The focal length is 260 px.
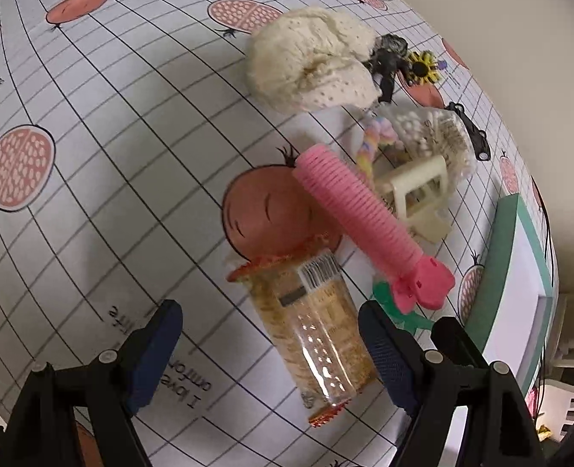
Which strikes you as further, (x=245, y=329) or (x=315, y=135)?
(x=315, y=135)

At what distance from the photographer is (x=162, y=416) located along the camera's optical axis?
0.340 ft

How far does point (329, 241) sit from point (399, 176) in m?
0.055

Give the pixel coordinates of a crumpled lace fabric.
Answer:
(313, 64)

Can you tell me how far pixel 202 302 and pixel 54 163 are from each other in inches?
4.74

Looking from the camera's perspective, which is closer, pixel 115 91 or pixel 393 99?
pixel 115 91

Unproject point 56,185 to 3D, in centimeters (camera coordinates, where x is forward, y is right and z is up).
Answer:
(10.2, -12.8, 2.7)

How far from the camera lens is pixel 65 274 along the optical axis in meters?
0.099

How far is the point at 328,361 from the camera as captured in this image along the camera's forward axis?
0.112 meters

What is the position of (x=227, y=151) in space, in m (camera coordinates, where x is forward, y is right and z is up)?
(0.139, -0.033, 0.046)

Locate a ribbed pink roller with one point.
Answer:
(355, 214)

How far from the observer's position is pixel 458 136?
17.1 centimetres

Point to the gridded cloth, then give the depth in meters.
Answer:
[99,154], 0.114 meters

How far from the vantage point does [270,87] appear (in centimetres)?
13.1

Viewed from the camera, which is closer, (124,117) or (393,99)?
(124,117)

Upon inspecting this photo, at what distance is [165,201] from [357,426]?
0.185 metres

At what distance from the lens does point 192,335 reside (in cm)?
11.8

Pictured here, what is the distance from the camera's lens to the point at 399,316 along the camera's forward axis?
0.141 metres

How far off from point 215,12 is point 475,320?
0.334 m

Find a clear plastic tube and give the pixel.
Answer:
(308, 325)

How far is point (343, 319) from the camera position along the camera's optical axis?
0.117 meters
